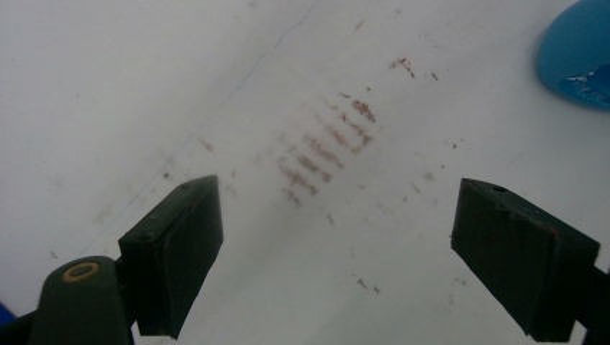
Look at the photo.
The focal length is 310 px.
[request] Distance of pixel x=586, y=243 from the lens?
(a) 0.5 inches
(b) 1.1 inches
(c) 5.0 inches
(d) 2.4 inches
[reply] d
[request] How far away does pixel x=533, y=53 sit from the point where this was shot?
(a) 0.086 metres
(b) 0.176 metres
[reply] b
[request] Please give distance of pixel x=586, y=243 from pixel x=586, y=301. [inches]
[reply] 0.5 inches
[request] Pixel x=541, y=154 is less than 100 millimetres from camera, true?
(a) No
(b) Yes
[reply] a
